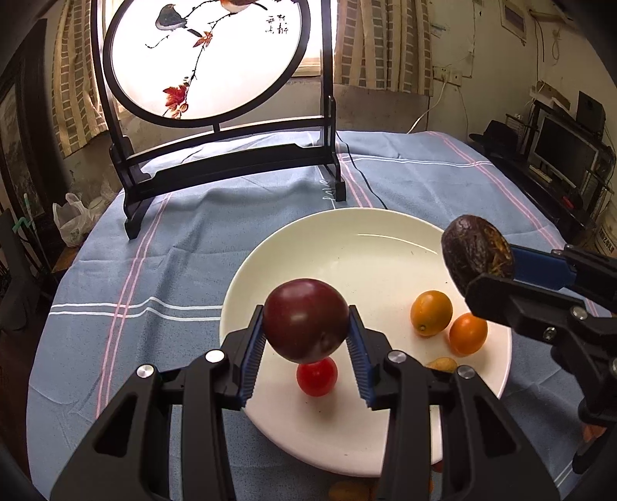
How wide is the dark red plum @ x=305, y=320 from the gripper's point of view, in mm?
roughly 40 mm
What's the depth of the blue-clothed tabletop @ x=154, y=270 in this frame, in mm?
roughly 250 mm
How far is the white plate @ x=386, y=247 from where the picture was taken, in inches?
roughly 10.0 in
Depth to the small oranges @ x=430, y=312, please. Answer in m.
roughly 0.165 m
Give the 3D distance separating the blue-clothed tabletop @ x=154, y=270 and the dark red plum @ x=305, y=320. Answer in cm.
roughly 24.2 cm
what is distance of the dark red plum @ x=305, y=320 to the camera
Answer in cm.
roughly 9.5 cm
